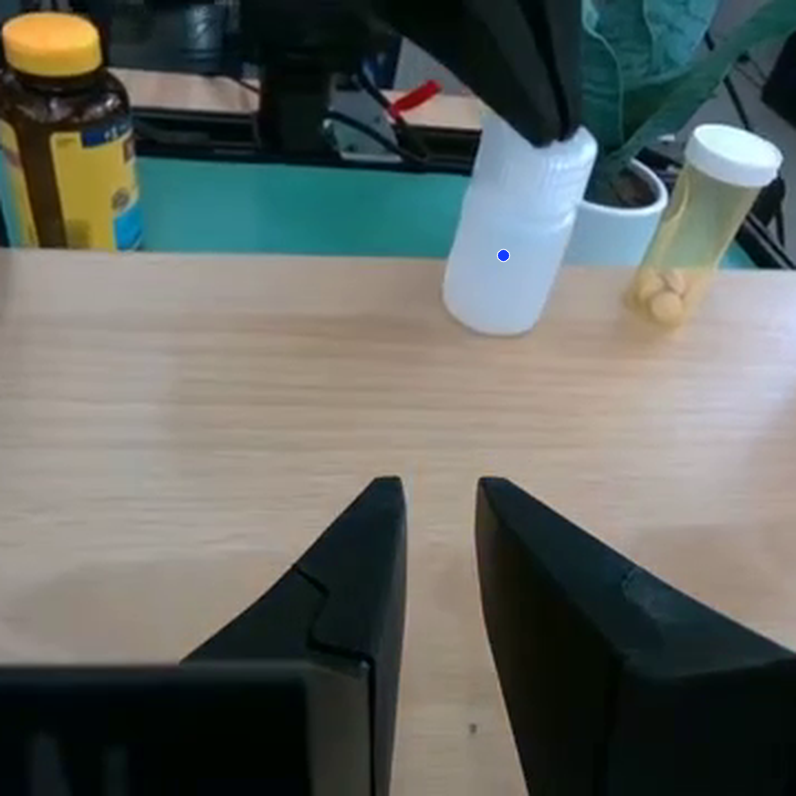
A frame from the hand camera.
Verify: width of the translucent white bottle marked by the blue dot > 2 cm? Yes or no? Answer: yes
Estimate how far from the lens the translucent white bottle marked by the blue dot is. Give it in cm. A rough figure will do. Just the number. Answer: 21
